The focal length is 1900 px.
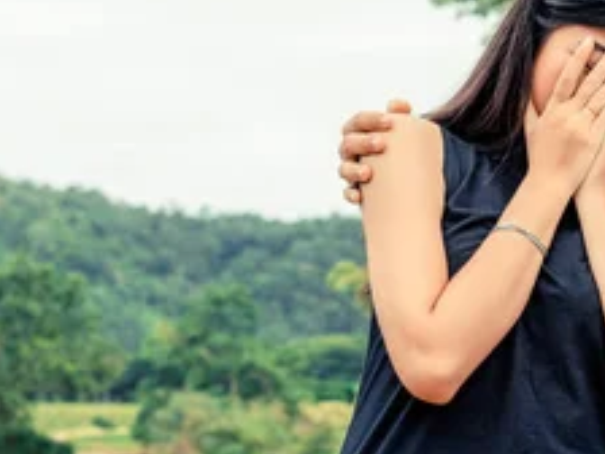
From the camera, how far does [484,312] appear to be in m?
1.70

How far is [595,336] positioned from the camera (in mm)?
1784

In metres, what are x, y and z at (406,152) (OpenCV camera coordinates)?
(0.10, -0.07, 1.81)

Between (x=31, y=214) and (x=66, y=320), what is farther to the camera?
(x=31, y=214)

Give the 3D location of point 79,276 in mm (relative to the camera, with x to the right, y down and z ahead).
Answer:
(-2639, 598, 23011)

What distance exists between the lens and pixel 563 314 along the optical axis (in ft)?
5.84

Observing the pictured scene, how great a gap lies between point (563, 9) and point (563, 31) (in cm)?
2

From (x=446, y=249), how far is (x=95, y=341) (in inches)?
783

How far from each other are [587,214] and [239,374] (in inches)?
753

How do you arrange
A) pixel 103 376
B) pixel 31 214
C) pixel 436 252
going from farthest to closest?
pixel 31 214 > pixel 103 376 > pixel 436 252

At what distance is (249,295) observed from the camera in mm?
22142

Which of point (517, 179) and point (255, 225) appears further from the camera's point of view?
point (255, 225)

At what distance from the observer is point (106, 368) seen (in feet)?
69.7

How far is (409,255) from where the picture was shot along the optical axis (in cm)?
175

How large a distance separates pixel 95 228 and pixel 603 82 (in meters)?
23.6

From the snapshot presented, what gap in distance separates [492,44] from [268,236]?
69.1 feet

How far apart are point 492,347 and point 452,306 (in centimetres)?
6

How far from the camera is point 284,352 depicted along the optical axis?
20633mm

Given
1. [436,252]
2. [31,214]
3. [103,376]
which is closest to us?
[436,252]

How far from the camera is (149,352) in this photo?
2176 centimetres

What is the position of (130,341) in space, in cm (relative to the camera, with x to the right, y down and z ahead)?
(-197, 133, 2229)

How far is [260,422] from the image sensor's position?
19984 millimetres

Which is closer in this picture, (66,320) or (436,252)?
(436,252)
